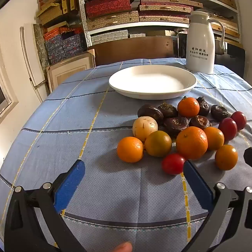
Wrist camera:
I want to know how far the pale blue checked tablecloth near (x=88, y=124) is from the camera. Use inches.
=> 9.7
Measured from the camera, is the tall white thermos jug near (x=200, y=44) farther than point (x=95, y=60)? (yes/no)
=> no
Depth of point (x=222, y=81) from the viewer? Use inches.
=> 13.2
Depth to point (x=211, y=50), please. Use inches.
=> 12.7
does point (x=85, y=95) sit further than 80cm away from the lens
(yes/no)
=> no
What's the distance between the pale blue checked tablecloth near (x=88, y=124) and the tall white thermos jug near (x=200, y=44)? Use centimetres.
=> 50.1
